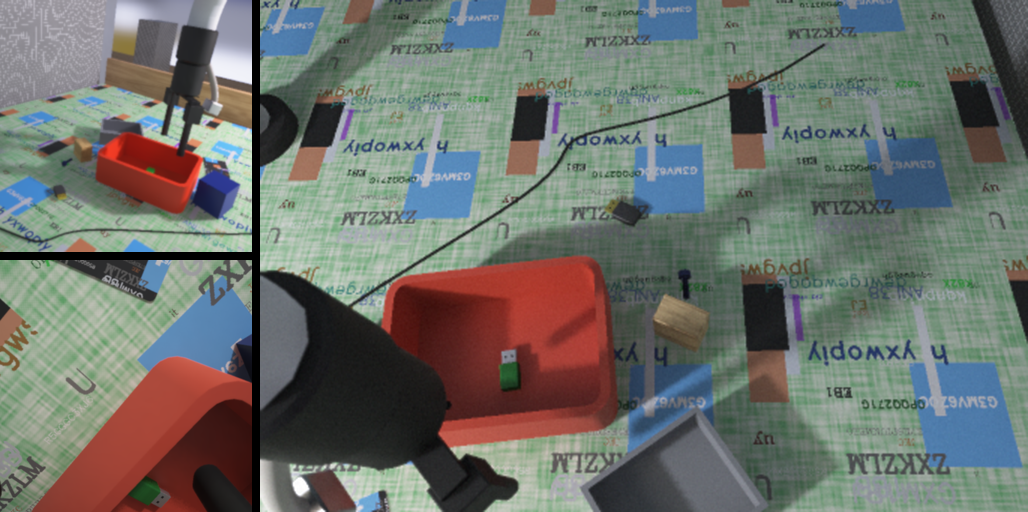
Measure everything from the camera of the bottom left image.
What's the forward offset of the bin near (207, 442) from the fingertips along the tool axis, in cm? The bin near (207, 442) is 5.6 cm ahead.
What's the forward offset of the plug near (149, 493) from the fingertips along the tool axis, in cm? The plug near (149, 493) is 4.5 cm ahead.
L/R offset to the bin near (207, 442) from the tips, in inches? It comes to 3.1 in right.
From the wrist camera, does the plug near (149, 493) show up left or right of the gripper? Going by the photo, right.
